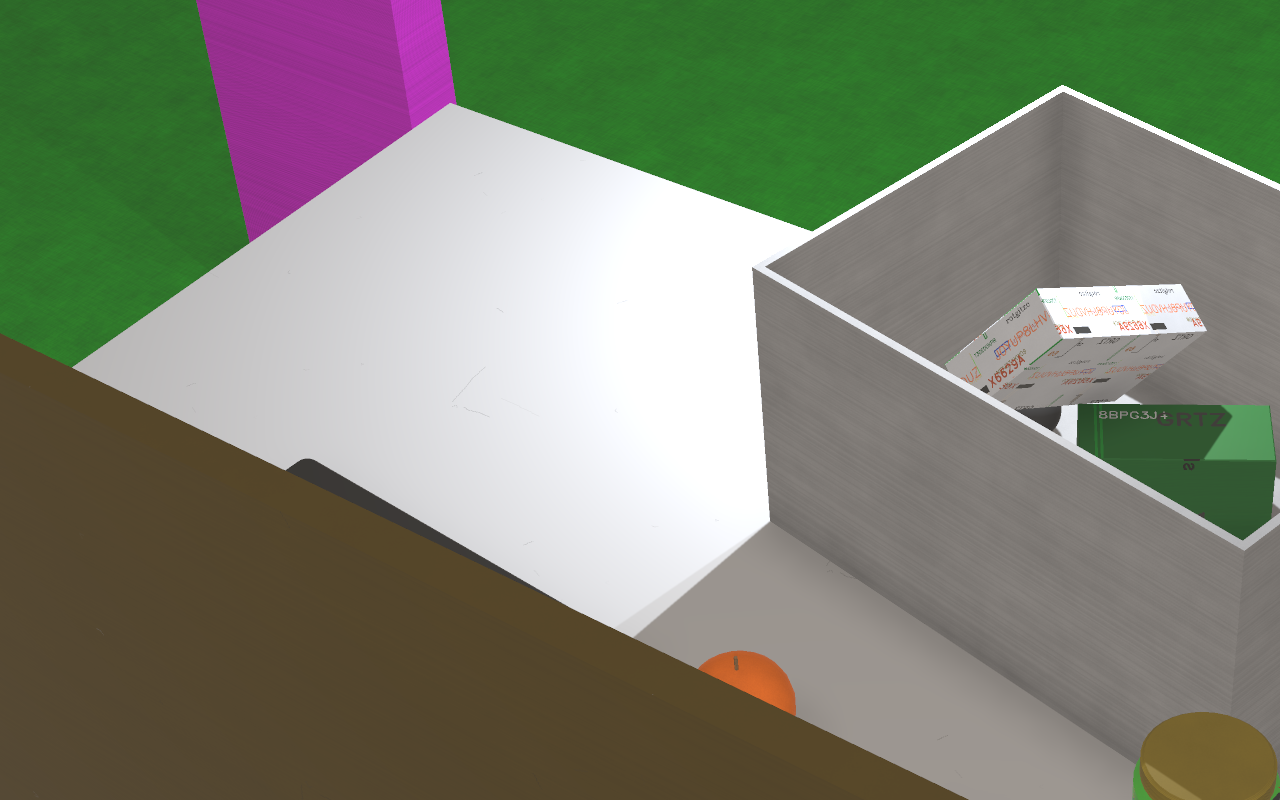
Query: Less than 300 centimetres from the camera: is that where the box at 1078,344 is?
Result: yes
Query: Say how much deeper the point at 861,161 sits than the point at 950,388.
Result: approx. 190 centimetres
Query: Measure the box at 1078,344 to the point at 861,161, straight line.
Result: approx. 185 centimetres
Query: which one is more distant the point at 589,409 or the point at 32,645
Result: the point at 589,409
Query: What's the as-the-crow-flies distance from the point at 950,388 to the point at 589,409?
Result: approx. 43 centimetres
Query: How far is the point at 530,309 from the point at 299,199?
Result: approx. 113 centimetres
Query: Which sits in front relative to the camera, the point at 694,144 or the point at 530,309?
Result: the point at 530,309
